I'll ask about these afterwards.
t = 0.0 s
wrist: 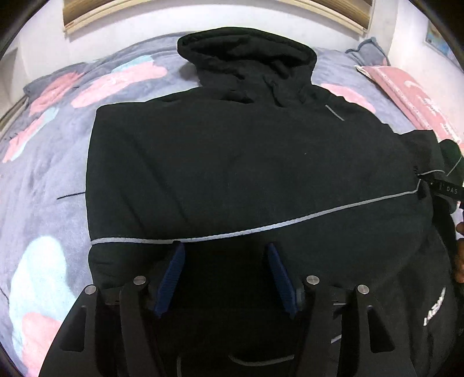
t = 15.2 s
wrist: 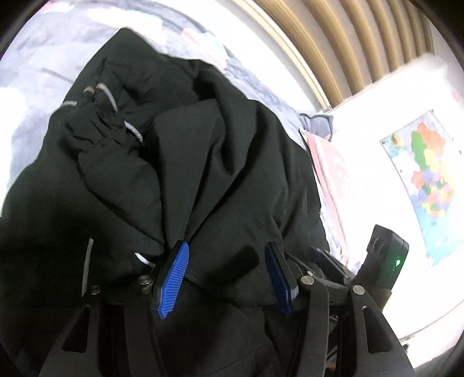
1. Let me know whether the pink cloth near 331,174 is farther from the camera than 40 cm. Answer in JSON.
{"result": true}
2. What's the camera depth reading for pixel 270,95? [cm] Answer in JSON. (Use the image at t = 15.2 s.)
{"result_cm": 75.9}
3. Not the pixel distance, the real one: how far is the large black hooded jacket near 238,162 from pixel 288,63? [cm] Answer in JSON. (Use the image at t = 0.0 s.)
{"result_cm": 31.8}
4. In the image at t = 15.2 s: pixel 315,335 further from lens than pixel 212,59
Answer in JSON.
{"result": false}
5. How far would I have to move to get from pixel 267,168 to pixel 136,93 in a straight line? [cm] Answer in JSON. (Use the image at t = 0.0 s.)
{"result_cm": 30.5}
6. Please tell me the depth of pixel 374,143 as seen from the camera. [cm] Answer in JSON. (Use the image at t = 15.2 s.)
{"result_cm": 88.4}
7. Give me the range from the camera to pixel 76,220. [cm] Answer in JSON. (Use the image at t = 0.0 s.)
{"result_cm": 13.2}
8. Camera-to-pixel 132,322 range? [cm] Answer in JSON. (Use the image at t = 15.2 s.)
{"result_cm": 4.7}
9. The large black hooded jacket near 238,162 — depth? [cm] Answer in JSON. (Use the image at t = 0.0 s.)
{"result_cm": 14.5}
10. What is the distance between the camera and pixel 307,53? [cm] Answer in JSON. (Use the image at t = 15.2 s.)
{"result_cm": 62.6}
